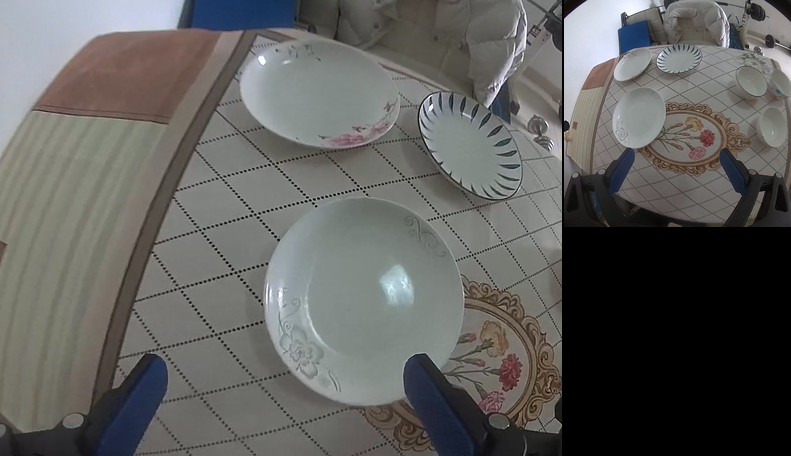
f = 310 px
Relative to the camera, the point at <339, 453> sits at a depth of 23.0 centimeters.
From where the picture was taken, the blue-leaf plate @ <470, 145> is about 34.6 centimeters away.
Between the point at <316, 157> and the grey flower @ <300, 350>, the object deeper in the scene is the point at <316, 157>.
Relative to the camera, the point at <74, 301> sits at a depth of 26.9 centimeters.
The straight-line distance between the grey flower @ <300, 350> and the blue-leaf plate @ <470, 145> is 33.7 centimeters.
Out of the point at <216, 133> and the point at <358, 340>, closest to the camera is the point at <358, 340>.
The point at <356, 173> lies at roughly 32.2 centimeters from the camera.
